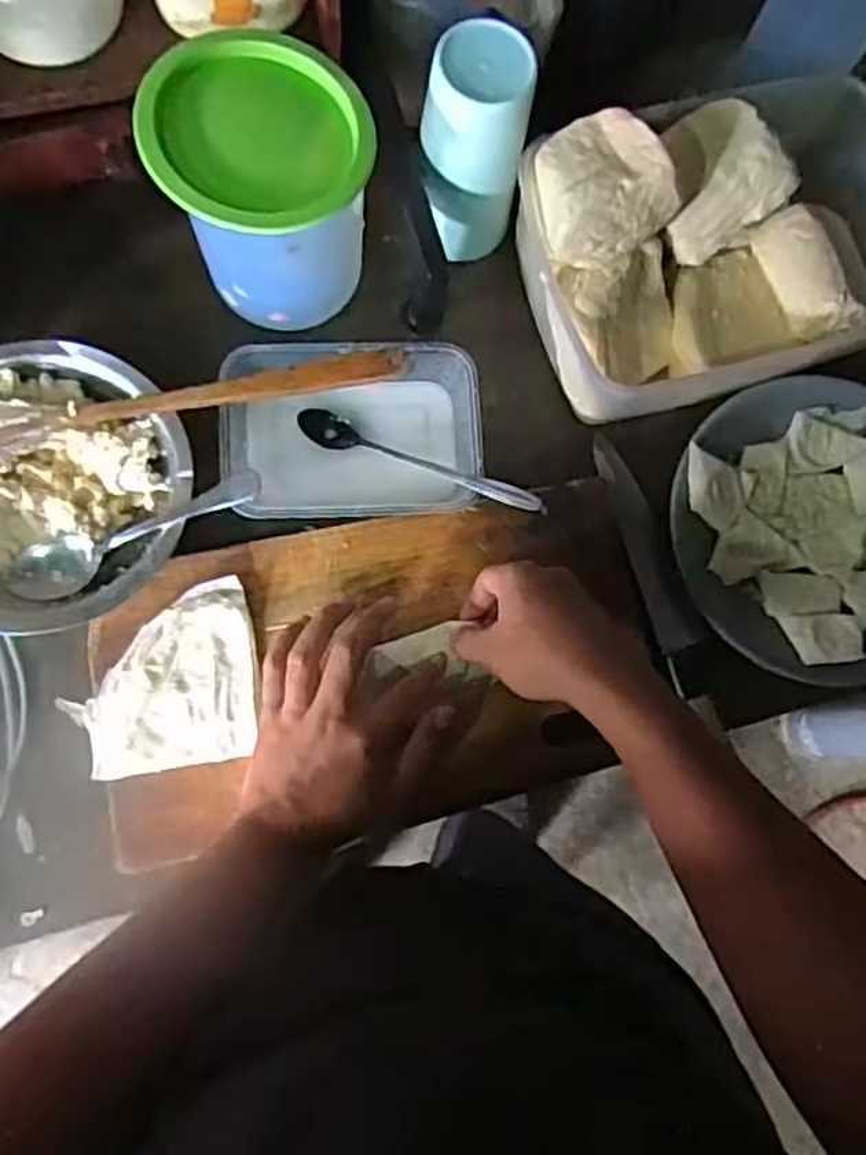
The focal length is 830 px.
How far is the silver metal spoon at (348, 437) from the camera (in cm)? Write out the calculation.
Edges: (296, 417), (540, 513)
Physical size parallel to the image plane ≈ 17.8 cm
Size in pixels = √((540 - 296)² + (513 - 417)²) = 262 px
Distance = focal length · physical size / size in pixels = 830 · 17.8 / 262 = 56.4 cm
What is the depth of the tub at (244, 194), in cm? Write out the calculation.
Edges: (254, 30), (256, 326)
Physical size parallel to the image plane ≈ 18.5 cm
Size in pixels = √((256 - 254)² + (326 - 30)²) = 296 px
Distance = focal length · physical size / size in pixels = 830 · 18.5 / 296 = 51.9 cm
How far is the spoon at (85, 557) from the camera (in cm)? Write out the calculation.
Edges: (4, 582), (258, 492)
Physical size parallel to the image plane ≈ 17.1 cm
Size in pixels = √((258 - 4)² + (582 - 492)²) = 269 px
Distance = focal length · physical size / size in pixels = 830 · 17.1 / 269 = 52.8 cm
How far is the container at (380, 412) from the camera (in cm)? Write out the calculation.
Edges: (219, 431), (482, 431)
Physical size parallel to the image plane ≈ 17.9 cm
Size in pixels = 482 - 219 = 263 px
Distance = focal length · physical size / size in pixels = 830 · 17.9 / 263 = 56.5 cm
